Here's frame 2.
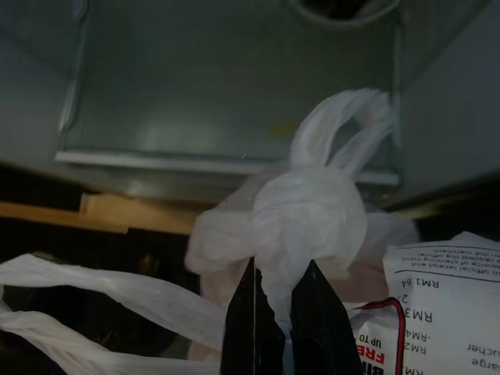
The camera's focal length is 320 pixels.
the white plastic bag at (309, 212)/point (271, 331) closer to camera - Point (271, 331).
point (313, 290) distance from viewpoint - 3.0 inches.
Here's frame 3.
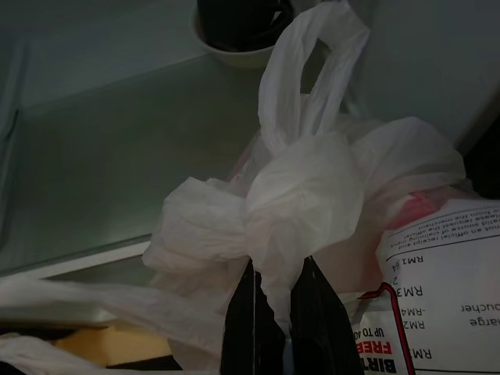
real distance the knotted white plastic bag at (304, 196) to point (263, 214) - 0.5 inches.
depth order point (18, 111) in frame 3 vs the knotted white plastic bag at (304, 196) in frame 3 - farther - Point (18, 111) in frame 3.
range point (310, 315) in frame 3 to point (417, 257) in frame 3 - 3.4 inches.
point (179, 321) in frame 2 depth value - 4.4 inches.
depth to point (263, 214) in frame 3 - 3.3 inches.
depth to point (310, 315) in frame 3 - 2.8 inches.
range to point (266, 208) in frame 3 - 3.4 inches.
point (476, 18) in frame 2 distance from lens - 9.7 inches.
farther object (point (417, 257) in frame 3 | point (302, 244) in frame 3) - Point (417, 257) in frame 3.
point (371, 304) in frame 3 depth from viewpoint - 5.2 inches.
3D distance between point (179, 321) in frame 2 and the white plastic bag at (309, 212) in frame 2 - 2.4 inches.
